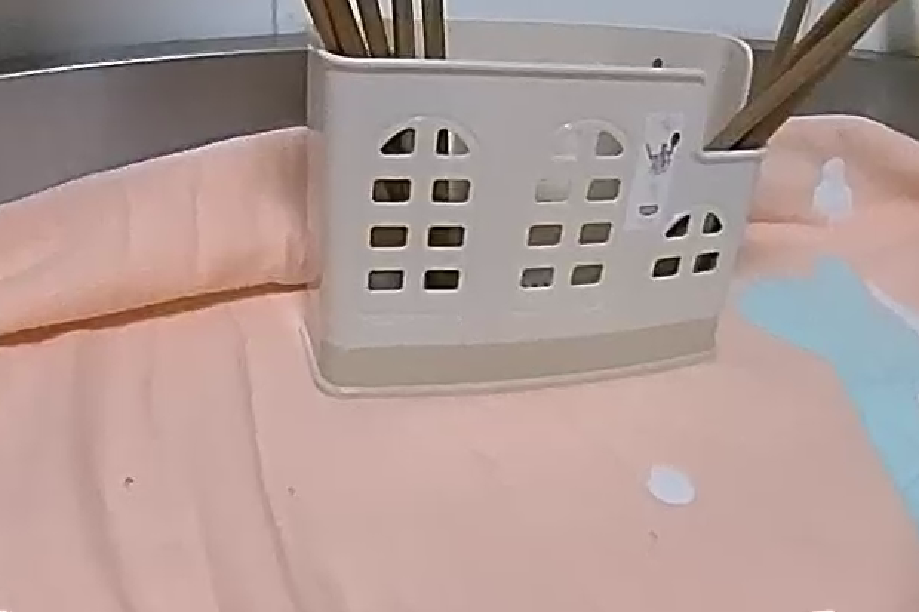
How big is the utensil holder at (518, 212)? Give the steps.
True span ~ 15.5 cm
Opposite edges: (535, 22), (535, 384)
Span in pixels = 384 - 22 = 362 px
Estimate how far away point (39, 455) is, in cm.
32.7
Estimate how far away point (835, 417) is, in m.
0.39
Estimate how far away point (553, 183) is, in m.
0.34
